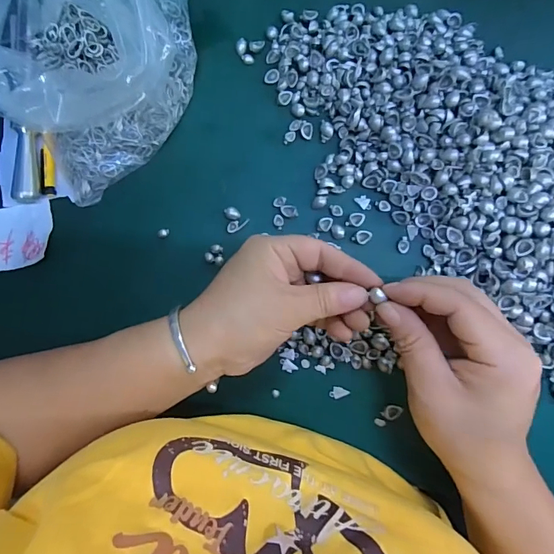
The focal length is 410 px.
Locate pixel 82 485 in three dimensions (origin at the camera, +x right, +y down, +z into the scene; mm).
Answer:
(-86, 90, 183)

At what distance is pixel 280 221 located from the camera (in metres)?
0.320

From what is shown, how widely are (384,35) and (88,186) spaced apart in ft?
0.848

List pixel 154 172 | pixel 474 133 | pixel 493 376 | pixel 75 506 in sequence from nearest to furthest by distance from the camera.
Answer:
pixel 75 506 < pixel 493 376 < pixel 474 133 < pixel 154 172

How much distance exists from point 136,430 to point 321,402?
0.141m

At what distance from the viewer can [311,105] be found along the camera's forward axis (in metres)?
0.316

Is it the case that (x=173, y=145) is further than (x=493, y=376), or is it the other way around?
(x=173, y=145)

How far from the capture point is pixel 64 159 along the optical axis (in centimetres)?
31.6

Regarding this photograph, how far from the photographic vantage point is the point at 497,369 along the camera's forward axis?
0.227 m

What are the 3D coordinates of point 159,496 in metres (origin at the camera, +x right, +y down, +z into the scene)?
(-0.054, 0.099, 0.195)

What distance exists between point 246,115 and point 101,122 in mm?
114

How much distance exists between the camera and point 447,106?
0.296 meters

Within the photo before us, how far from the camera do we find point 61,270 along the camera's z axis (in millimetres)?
326

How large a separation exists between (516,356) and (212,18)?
12.52 inches

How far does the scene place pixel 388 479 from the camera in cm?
31.3

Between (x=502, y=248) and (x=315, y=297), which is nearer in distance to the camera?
(x=315, y=297)

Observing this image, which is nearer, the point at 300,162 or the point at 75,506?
the point at 75,506

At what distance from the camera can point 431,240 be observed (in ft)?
1.045

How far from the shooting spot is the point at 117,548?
0.166 metres

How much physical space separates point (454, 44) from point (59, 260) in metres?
0.350

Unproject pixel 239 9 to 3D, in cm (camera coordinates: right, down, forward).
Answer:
(-3.0, -22.1, 32.0)

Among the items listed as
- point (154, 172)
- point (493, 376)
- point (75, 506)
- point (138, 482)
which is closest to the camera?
point (75, 506)

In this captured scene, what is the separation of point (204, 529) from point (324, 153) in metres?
0.254
